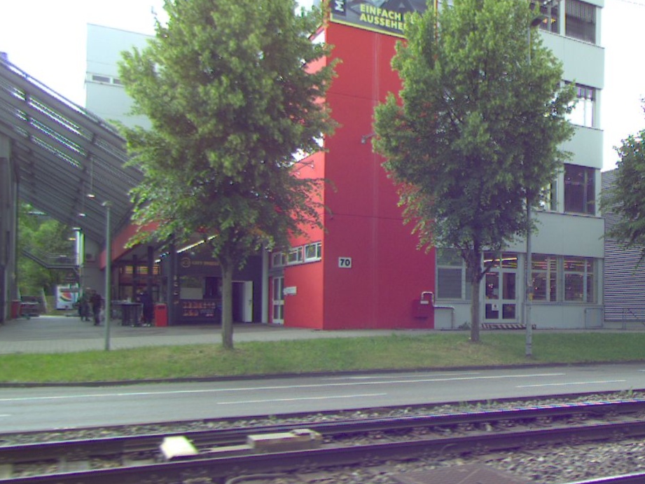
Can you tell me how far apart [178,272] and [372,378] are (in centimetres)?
2706

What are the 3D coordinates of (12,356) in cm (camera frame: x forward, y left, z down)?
(1890, 762, 281)

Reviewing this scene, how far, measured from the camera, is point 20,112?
121 ft

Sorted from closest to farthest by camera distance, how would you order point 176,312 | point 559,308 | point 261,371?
1. point 261,371
2. point 559,308
3. point 176,312

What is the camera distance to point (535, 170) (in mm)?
22701

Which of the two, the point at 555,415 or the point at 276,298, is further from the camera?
the point at 276,298

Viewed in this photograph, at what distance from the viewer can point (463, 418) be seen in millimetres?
8332

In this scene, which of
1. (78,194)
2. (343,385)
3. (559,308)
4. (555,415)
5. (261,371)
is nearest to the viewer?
(555,415)

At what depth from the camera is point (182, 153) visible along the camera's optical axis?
65.2 ft

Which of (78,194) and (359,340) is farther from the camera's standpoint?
(78,194)

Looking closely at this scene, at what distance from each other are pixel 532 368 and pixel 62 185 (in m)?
37.9

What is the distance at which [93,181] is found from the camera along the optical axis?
41412mm

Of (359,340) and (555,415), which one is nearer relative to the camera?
(555,415)

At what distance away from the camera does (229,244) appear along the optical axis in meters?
20.6

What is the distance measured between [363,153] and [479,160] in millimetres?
8291

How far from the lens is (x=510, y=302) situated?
32362mm

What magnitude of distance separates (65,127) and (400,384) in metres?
25.4

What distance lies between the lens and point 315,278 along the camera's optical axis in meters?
29.4

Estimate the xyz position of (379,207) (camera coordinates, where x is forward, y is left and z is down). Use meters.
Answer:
(30.12, -2.51, -1.43)

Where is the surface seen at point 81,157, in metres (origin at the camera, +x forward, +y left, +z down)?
(37.65, 11.70, -3.92)

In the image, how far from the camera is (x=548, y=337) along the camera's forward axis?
967 inches

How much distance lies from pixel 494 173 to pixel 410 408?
44.4ft

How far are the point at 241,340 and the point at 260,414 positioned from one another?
12676 mm
